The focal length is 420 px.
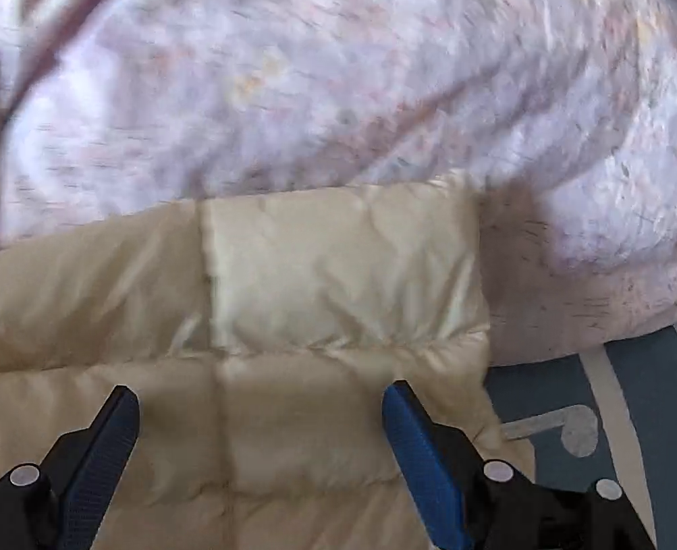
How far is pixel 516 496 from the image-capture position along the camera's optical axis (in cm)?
6.9

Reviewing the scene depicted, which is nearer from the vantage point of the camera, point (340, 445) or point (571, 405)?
point (340, 445)

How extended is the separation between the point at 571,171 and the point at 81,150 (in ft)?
0.713

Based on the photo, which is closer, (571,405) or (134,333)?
(134,333)

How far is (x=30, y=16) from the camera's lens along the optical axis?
0.115 m

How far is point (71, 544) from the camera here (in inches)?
2.10

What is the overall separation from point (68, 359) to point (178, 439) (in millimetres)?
45

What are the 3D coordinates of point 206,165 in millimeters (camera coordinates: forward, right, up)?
(154, -51, 44)

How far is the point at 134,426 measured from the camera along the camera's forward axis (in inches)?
4.00

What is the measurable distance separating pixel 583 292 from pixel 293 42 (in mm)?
180

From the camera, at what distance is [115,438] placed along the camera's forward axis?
0.283ft

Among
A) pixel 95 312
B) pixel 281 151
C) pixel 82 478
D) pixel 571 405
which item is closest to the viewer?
pixel 82 478

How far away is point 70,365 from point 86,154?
0.101 m

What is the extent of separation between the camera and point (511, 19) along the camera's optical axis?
0.120 m

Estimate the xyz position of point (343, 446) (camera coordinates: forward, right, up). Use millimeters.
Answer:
(123, 3, -53)

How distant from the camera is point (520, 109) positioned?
0.140 metres

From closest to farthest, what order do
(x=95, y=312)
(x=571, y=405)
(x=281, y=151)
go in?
(x=95, y=312) < (x=281, y=151) < (x=571, y=405)

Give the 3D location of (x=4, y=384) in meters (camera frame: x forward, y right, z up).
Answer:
(0.102, -0.110, -0.037)

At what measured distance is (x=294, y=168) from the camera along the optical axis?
15.5cm

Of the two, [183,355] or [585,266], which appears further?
[585,266]

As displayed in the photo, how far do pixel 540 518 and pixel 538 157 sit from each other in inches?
5.30

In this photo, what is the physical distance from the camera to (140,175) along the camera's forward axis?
158 millimetres

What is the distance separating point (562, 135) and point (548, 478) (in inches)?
6.49
